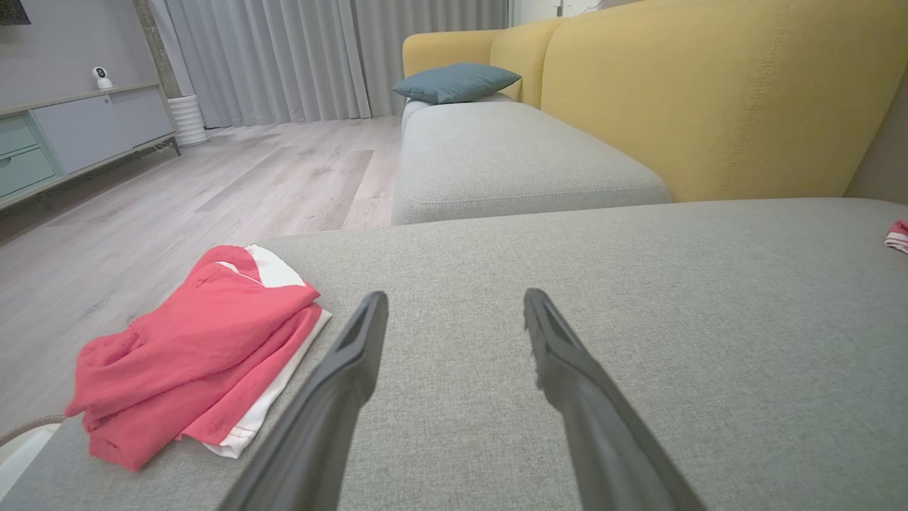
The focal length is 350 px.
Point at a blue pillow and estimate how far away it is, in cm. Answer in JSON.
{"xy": [454, 81], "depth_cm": 158.0}
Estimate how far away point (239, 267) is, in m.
0.341
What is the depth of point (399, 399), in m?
0.233
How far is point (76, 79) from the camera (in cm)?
201.1
